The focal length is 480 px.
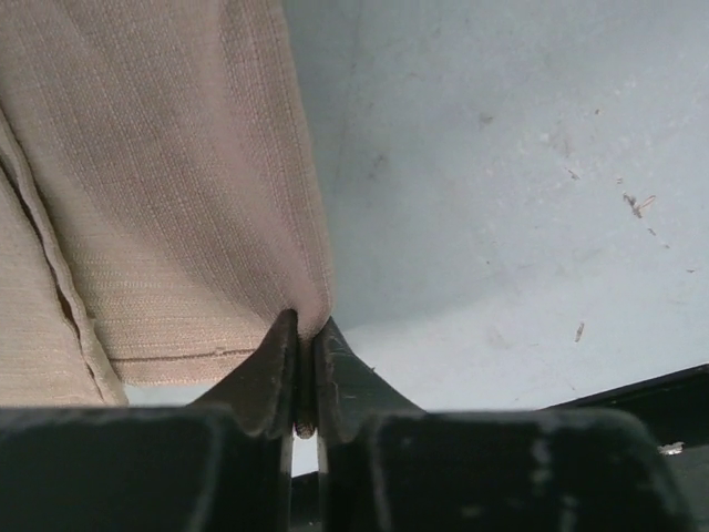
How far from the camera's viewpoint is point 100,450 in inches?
1.23

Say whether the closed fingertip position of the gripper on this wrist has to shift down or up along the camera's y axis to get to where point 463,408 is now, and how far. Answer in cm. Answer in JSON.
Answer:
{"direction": "down", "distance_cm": 2.9}

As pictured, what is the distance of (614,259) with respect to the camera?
127mm

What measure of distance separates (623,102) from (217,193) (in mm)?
98

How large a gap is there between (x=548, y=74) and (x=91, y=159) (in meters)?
0.12

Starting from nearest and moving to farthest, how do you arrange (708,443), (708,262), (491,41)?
(491,41) → (708,262) → (708,443)

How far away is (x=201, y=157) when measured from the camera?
122 millimetres

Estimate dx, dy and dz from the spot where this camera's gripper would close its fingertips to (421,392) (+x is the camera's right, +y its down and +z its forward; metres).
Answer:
(0.037, 0.024, 0.014)

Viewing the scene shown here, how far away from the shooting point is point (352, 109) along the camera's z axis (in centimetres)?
11.4

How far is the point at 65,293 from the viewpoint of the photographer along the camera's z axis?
0.15m

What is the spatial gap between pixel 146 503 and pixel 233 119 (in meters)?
0.10

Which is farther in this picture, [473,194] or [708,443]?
[708,443]

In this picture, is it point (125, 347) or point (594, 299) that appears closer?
point (594, 299)

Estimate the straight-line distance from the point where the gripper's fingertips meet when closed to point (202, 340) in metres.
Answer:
0.04

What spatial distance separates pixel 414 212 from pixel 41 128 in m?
0.10

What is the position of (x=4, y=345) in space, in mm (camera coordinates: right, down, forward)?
(-129, 29, 164)

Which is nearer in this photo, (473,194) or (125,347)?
(473,194)

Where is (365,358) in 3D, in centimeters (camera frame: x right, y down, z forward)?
(0.3, 3.0, 15.7)

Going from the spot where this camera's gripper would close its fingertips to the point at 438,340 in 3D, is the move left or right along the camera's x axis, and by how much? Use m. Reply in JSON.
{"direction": "right", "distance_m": 0.040}

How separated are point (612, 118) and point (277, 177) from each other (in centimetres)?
7.7

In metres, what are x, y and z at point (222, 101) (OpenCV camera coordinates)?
(-0.031, -0.039, 0.110)

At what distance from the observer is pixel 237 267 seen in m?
0.14

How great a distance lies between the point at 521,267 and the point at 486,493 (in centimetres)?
10.7

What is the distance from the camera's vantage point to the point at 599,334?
0.460ft

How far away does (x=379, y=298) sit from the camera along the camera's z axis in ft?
0.47

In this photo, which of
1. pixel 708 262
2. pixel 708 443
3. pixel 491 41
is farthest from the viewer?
pixel 708 443

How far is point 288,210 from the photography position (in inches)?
4.81
